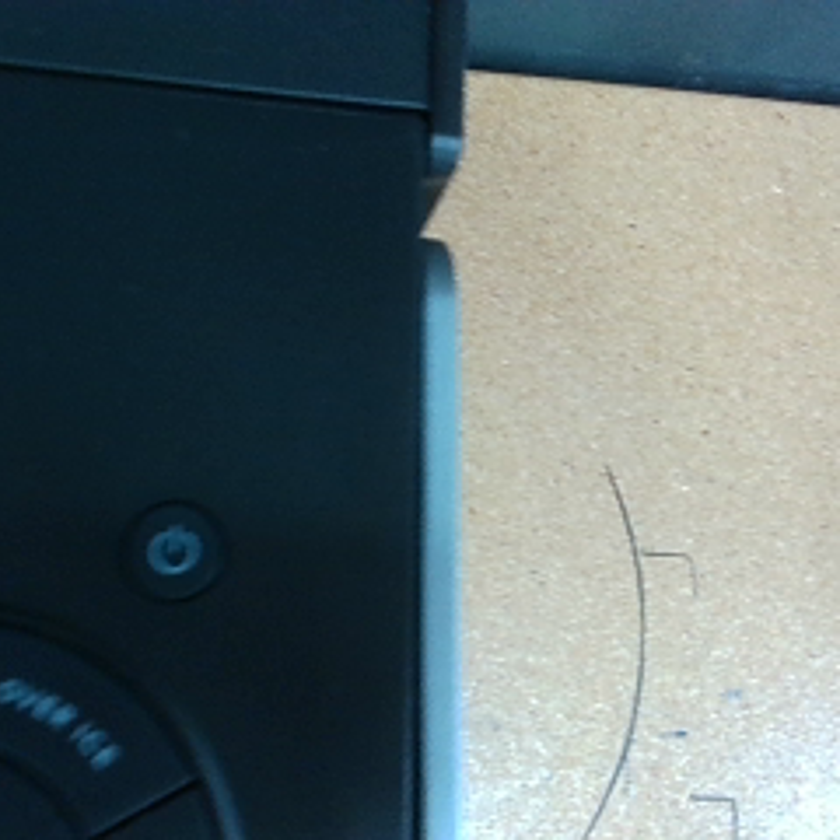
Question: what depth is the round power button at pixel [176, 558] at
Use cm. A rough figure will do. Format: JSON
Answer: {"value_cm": 13}

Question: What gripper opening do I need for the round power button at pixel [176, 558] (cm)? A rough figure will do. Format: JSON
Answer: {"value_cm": 1}

